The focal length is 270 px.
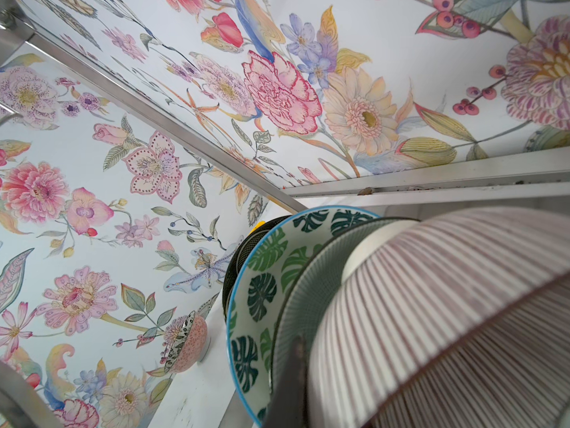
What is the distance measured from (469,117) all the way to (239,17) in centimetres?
25.3

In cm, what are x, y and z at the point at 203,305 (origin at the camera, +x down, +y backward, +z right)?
(24.4, -81.9, -23.0)

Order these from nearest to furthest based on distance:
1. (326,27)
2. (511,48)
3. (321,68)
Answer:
1. (511,48)
2. (326,27)
3. (321,68)

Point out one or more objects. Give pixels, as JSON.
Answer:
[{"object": "pinkish ribbed bowl", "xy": [480, 324]}]

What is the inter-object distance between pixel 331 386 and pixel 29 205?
0.866 metres

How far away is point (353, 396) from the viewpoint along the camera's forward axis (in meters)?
0.055

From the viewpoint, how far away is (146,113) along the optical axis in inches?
9.31

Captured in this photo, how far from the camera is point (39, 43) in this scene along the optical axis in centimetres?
21.3

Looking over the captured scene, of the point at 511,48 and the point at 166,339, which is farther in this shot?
the point at 166,339

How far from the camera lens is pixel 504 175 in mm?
210

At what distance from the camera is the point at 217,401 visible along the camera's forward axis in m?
0.447

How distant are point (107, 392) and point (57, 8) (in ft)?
2.670

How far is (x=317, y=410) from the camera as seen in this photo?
0.063 meters

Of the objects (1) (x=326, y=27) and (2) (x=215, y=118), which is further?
(2) (x=215, y=118)

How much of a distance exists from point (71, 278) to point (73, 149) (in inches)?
11.53

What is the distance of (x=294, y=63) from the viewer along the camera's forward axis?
0.298m

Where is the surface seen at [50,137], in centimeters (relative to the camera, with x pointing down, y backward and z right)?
(-17.4, -69.2, -55.0)

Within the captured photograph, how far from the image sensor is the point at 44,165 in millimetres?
692
